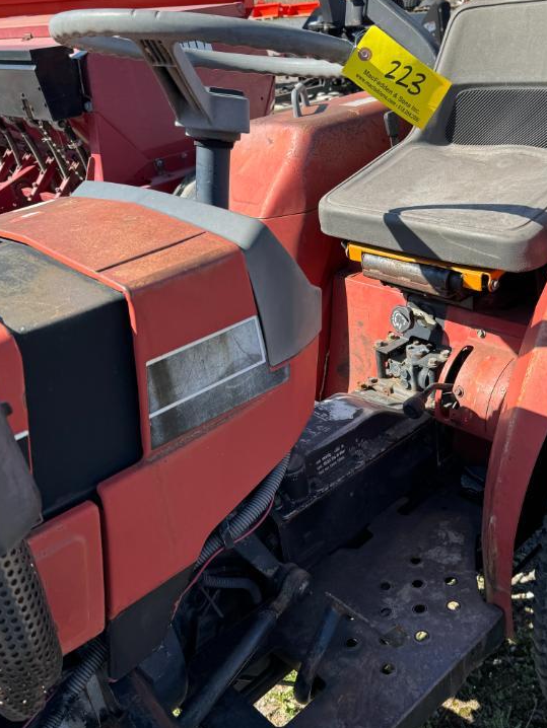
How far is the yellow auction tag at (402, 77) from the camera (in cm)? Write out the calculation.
Edge pixels: (353, 47), (438, 107)
Real span ~ 16.5 cm
Span in pixels = sqrt((438 - 353)**2 + (107 - 47)**2) = 104 px
Focal length ~ 790 px
Distance from the camera = focal length * real span / span in pixels = 790 * 16.5 / 104 = 125.3 cm
